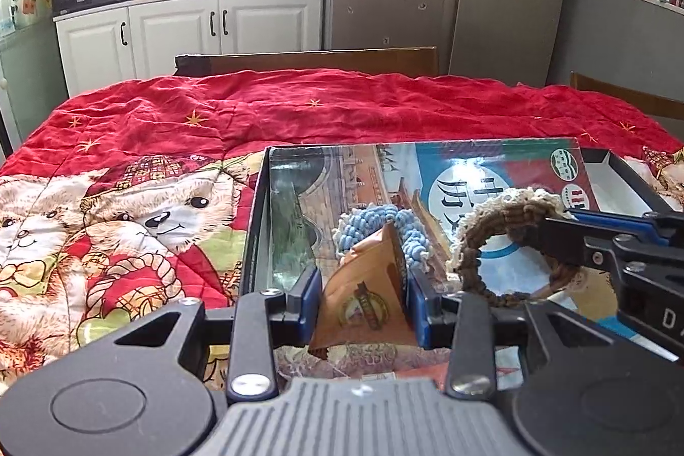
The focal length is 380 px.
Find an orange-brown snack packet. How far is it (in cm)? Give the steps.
Position in the image: (360, 307)
Endpoints: (357, 244), (362, 342)
Apparent size = sqrt((362 - 357)^2 + (342 - 244)^2) = 98 px
Real size ≈ 3.6 cm
Distance = focal length * real size / apparent size = 380 * 3.6 / 98 = 14.0 cm
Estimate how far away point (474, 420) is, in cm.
5.0
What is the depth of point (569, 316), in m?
0.081
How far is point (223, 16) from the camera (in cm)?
143.0
